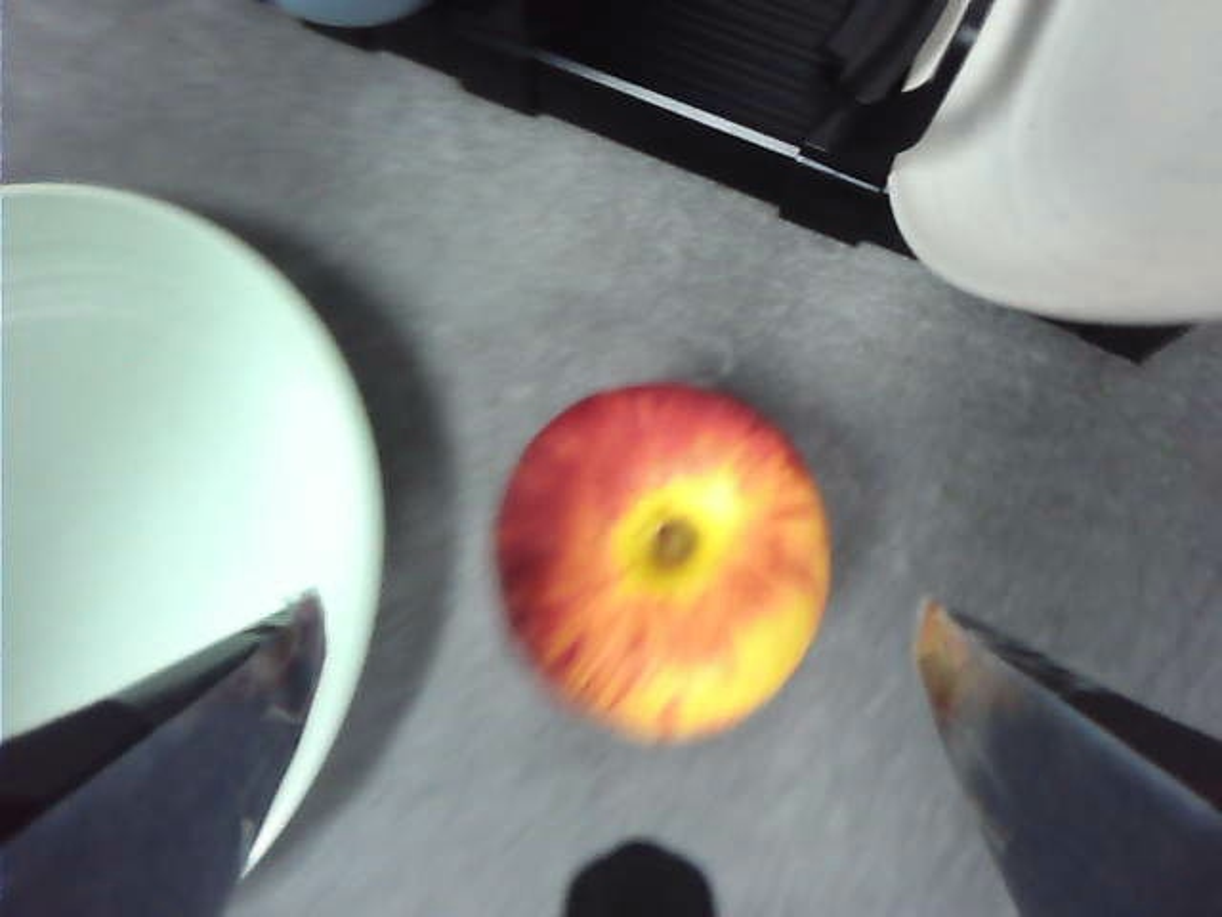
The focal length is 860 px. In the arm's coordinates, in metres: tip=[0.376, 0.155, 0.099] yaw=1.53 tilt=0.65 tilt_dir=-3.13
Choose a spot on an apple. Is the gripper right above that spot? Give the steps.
Apple: at (663, 562)
Where the gripper would land: (629, 633)
Offset right in the image ≈ 0.005 m
Offset up in the image ≈ 0.013 m
Image right, in the arm's axes = (cos(yaw), sin(yaw)) = (cos(1.53), sin(1.53)) = (0.041, 0.999)
Image up, in the arm's axes = (-sin(yaw), cos(yaw)) = (-0.999, 0.041)
Move = offset right · image right + offset up · image up = 0.005 · (0.041, 0.999) + 0.013 · (-0.999, 0.041) = (-0.013, 0.006) m
Goal = tip + move = (0.376, 0.155) + (-0.013, 0.006) = (0.363, 0.161) m
Distance to move = √((-0.013)² + 0.006²) = 0.014 m
Lined up (within 0.02 m)? 0.014 < 0.02, so yes
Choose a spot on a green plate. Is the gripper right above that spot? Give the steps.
Green plate: at (155, 495)
Where the gripper would land: (629, 633)
Offset right in the image ≈ -0.131 m
Offset up in the image ≈ 0.041 m
Image right, in the arm's axes = (cos(yaw), sin(yaw)) = (cos(1.53), sin(1.53)) = (0.041, 0.999)
Image up, in the arm's axes = (-sin(yaw), cos(yaw)) = (-0.999, 0.041)
Move = offset right · image right + offset up · image up = -0.131 · (0.041, 0.999) + 0.041 · (-0.999, 0.041) = (-0.046, -0.129) m
Goal = tip + move = (0.376, 0.155) + (-0.046, -0.129) = (0.330, 0.026) m
Distance to move = √((-0.046)² + (-0.129)²) = 0.137 m
Lined up (within 0.02 m)? 0.137 ≥ 0.02, so no
